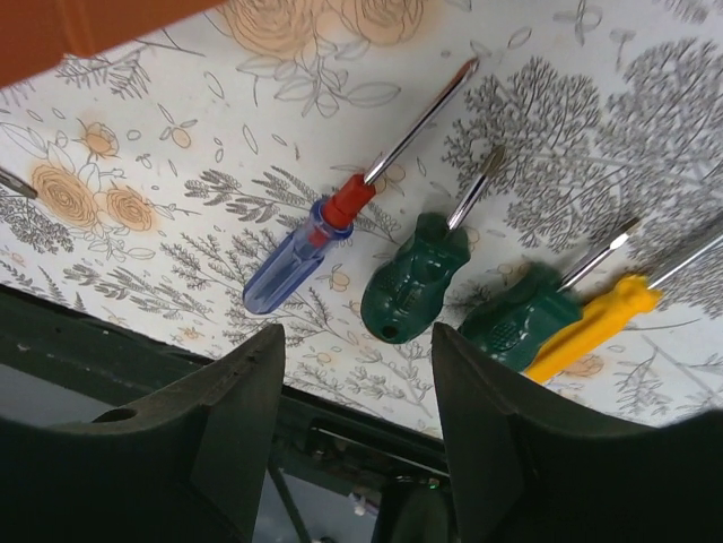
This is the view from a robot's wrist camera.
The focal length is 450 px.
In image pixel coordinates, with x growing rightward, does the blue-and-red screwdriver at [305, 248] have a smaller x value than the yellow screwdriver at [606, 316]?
yes
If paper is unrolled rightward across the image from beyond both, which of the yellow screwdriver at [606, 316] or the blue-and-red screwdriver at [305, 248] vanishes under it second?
the yellow screwdriver
